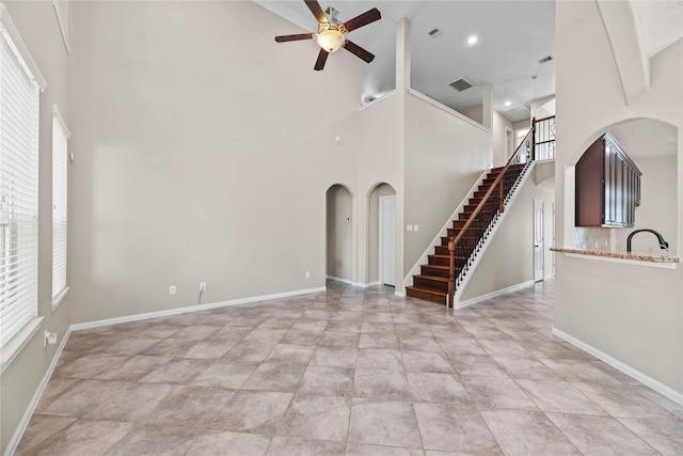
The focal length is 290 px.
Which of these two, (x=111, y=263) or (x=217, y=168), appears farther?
(x=217, y=168)

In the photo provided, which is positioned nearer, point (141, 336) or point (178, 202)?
point (141, 336)

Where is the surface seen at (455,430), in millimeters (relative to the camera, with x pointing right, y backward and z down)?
(729, -1836, 1301)

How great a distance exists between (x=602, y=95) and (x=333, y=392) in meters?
3.76

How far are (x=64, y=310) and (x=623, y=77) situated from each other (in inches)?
240

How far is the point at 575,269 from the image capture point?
10.4ft

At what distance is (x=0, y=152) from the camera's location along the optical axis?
1.56 metres

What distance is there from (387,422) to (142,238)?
389 cm

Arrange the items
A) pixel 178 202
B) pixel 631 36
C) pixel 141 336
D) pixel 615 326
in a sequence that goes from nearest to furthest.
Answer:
pixel 631 36
pixel 615 326
pixel 141 336
pixel 178 202

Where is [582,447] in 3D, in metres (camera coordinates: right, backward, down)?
(1.42, -1.68, 1.29)

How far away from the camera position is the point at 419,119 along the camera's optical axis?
578 centimetres

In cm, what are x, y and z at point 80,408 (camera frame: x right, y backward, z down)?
(-188, -206, 130)

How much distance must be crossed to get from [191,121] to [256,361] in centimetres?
363

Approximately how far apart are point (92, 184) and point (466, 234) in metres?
6.00

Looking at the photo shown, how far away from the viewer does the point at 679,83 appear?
2164 millimetres

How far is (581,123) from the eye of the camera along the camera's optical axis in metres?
3.11

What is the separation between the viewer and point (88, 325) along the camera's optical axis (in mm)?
3668

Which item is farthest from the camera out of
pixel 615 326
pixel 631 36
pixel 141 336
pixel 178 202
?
pixel 178 202

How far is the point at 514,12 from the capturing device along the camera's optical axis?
5293 millimetres

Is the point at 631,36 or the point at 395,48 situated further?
the point at 395,48

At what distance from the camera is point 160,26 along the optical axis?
4113 mm

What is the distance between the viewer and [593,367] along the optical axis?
2.68 meters

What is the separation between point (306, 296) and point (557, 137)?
4510mm
